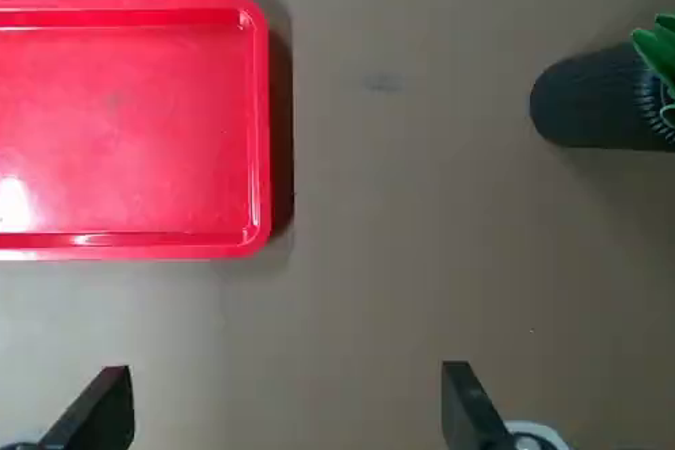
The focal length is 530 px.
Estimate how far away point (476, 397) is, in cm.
11.7
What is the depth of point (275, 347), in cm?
58.3
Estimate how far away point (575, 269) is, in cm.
58.2
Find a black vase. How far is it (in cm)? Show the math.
Location: (599, 99)
Edges: (621, 148), (627, 42)
Size in the image = √((627 - 621)² + (148 - 42)²) = 106 px
True size ≈ 8.5 cm
Depth = focal length · true size / size in the image = 530 · 8.5 / 106 = 42.5 cm
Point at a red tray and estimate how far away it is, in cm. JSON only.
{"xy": [103, 119], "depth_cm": 55.4}
